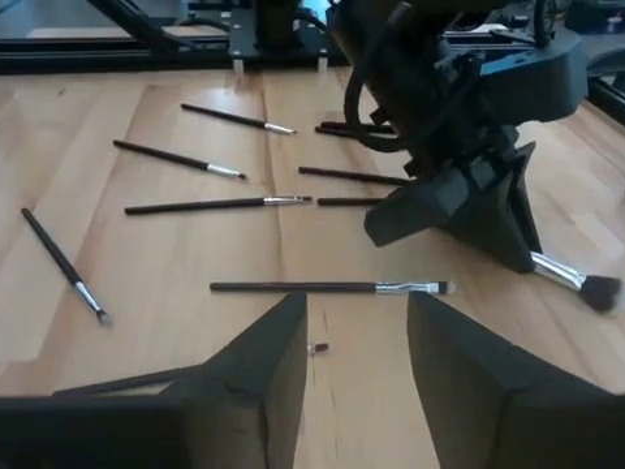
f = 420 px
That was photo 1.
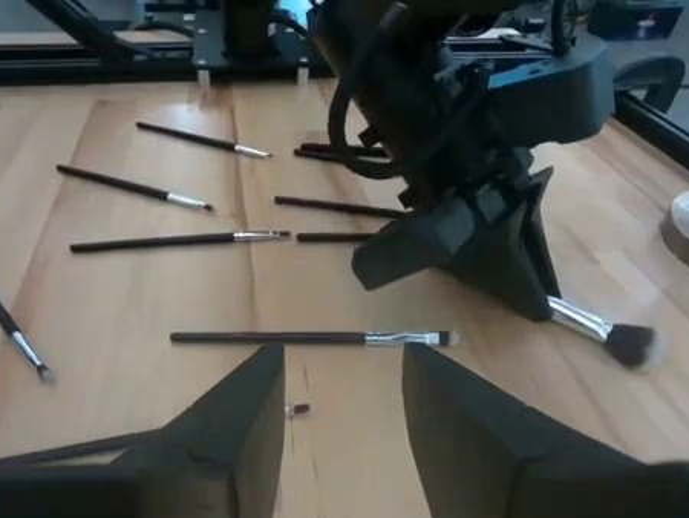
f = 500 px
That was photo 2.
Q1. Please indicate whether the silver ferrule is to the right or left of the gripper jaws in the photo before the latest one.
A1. right

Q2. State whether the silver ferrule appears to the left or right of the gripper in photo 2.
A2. right

